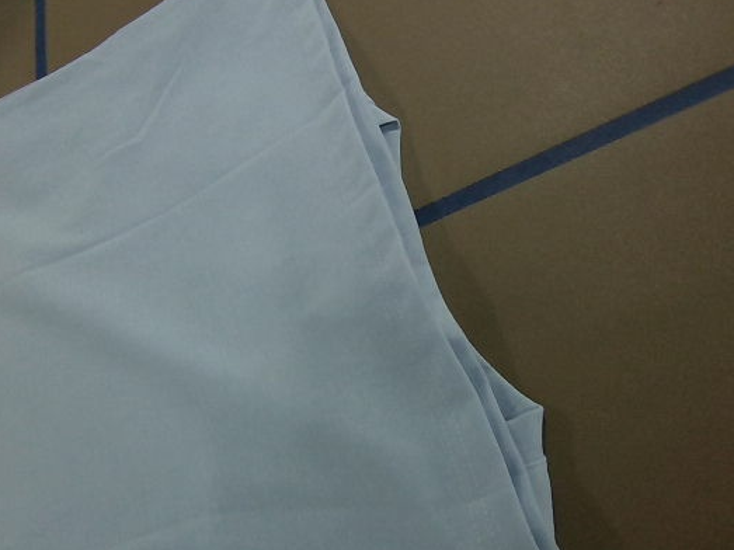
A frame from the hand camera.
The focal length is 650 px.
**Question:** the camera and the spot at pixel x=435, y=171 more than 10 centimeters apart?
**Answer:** Yes

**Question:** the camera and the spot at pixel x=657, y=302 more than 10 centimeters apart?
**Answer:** Yes

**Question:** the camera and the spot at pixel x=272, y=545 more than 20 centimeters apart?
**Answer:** Yes

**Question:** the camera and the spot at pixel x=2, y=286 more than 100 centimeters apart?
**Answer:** No

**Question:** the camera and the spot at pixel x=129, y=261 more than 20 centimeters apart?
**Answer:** Yes

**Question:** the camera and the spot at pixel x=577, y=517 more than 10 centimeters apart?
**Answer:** Yes

